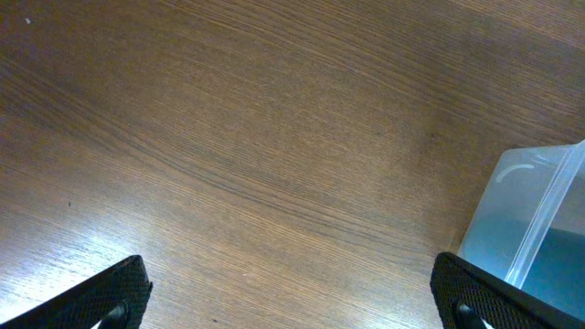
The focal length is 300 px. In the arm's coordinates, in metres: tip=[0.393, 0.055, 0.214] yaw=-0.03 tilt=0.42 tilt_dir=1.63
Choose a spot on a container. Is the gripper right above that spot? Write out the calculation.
Container: at (523, 243)
Going straight down, the gripper lands at: (299, 188)
Gap right in the image ≈ 0.162 m
Gap up in the image ≈ -0.024 m
Image right, in the arm's axes = (cos(yaw), sin(yaw)) = (cos(-0.03), sin(-0.03)) = (1.000, -0.030)
Image up, in the arm's axes = (-sin(yaw), cos(yaw)) = (0.030, 1.000)
Move = gap right * image right + gap up * image up = 0.162 * (1.000, -0.030) + (-0.024) * (0.030, 1.000) = (0.161, -0.029) m
New position = tip + move = (0.393, 0.055) + (0.161, -0.029) = (0.554, 0.026) m
Length of the move = sqrt(0.161^2 + (-0.029)^2) = 0.164 m
Lined up (within 0.02 m)? 0.164 >= 0.02, so no
